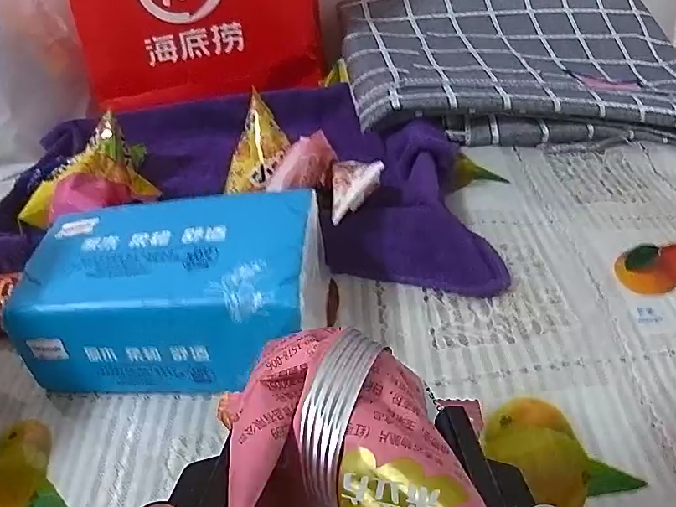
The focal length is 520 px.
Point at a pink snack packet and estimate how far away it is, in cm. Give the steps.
Pixel: (302, 168)
Opposite edges: (265, 184), (333, 150)
Size in the image = √((333 - 265)² + (184 - 150)²) = 76 px
True size ≈ 4.7 cm
Distance = focal length · true size / size in the image = 520 · 4.7 / 76 = 32.2 cm
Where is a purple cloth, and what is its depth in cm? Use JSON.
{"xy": [400, 236], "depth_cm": 27.8}
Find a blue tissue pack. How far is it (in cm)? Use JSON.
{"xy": [163, 293], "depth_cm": 20.8}
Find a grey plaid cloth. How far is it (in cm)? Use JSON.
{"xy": [503, 59], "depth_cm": 41.4}
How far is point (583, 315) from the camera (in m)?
0.26
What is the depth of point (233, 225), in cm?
23.7
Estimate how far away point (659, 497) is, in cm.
17.4
